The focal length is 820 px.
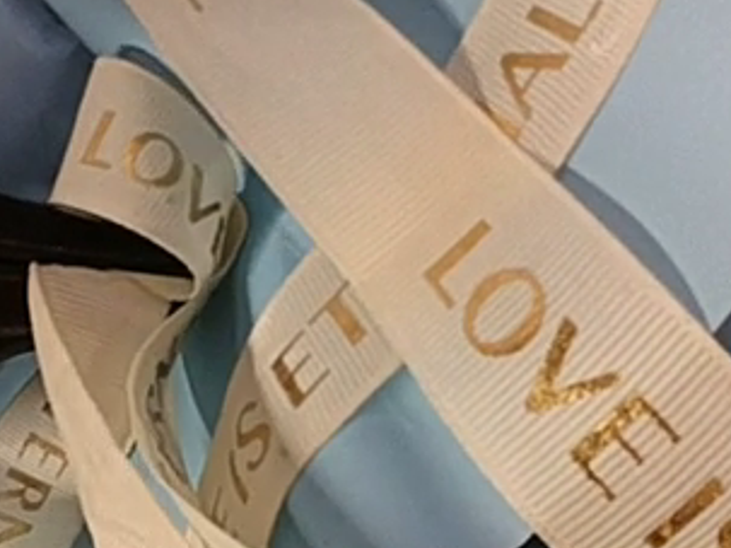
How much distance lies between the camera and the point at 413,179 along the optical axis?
0.315ft

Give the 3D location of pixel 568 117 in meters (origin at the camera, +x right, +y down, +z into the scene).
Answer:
(0.023, -0.018, 0.091)

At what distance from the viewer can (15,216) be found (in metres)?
0.12

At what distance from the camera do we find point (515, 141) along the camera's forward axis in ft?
0.31

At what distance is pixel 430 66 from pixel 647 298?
0.04m

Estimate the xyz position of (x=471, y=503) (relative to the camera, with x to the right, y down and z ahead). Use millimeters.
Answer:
(12, 25, 88)

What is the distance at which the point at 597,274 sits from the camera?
3.34 inches

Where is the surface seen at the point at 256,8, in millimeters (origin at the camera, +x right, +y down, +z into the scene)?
(-14, -36, 106)

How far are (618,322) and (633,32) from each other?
0.106 feet

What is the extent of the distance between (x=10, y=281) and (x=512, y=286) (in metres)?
0.08

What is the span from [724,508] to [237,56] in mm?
80

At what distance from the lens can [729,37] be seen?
0.261 feet

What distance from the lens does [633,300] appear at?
0.08 meters

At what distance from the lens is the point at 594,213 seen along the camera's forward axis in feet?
0.29

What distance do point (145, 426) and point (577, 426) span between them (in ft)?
0.19

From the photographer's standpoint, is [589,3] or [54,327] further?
[54,327]

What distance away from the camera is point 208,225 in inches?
4.99

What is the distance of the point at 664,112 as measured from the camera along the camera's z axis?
8.4 cm
